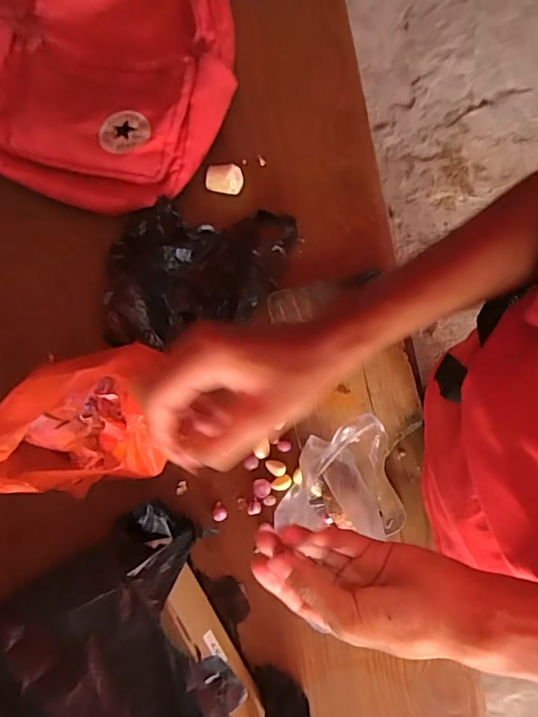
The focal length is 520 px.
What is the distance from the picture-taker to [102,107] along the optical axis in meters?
0.844

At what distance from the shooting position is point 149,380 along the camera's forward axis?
0.313 meters

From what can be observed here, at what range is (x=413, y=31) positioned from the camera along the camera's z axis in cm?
168.2

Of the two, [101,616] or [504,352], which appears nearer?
[504,352]

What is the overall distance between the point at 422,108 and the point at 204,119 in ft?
3.745

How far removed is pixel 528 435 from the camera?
0.307 m

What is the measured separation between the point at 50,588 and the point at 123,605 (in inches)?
3.60

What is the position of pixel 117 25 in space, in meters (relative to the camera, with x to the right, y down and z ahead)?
(-0.199, -0.480, 0.878)

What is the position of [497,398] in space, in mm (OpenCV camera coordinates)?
(167, 31, 343)

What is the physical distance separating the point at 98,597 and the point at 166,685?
0.387 feet

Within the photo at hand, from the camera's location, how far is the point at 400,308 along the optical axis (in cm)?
33.9

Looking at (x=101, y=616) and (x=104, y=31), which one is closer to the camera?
(x=101, y=616)

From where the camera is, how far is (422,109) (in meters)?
1.658

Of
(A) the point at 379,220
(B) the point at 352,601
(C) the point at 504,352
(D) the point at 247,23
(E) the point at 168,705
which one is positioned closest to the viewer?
(B) the point at 352,601

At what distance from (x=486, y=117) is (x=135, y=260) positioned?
1.339 m

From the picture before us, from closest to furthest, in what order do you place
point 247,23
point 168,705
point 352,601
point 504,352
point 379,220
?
point 352,601 → point 504,352 → point 168,705 → point 379,220 → point 247,23

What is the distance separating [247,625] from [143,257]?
0.490 m

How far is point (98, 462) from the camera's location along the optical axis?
637 mm

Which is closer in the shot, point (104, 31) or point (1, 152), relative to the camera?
point (1, 152)

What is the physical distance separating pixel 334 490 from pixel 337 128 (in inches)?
21.32

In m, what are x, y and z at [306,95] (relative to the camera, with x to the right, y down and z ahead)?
(0.074, -0.390, 0.827)

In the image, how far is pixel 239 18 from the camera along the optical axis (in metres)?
0.852

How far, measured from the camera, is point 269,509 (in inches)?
26.14
